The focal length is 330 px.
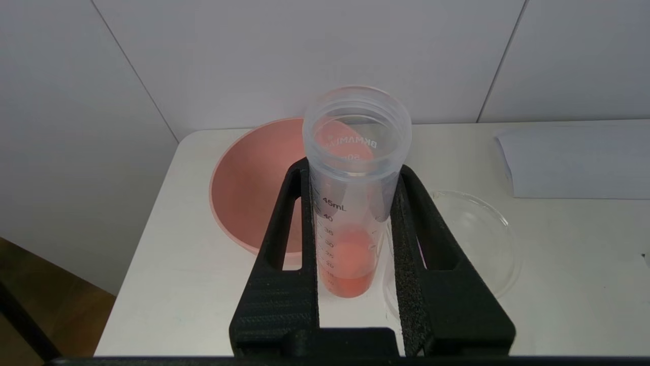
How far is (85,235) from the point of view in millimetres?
635

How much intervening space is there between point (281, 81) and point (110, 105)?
0.692ft

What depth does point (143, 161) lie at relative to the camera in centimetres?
47.4

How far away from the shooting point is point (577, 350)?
258 millimetres

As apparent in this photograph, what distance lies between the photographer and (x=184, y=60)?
0.35 meters

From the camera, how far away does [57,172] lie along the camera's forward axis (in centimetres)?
48.4

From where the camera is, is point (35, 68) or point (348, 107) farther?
point (35, 68)

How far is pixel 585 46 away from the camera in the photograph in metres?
0.33

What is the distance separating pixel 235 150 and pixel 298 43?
127 mm

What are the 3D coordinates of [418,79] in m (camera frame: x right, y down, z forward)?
(0.108, -0.114, 0.366)

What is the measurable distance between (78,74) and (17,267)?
4.104ft

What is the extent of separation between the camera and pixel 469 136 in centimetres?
39.8

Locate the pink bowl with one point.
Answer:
(249, 188)

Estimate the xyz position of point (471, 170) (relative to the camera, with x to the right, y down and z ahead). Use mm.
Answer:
(169, -11, 369)

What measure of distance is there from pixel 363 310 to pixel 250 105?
265mm

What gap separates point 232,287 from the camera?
31.5 cm

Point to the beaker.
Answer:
(473, 239)

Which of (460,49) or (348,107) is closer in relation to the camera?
(348,107)

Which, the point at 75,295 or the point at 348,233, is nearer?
the point at 348,233
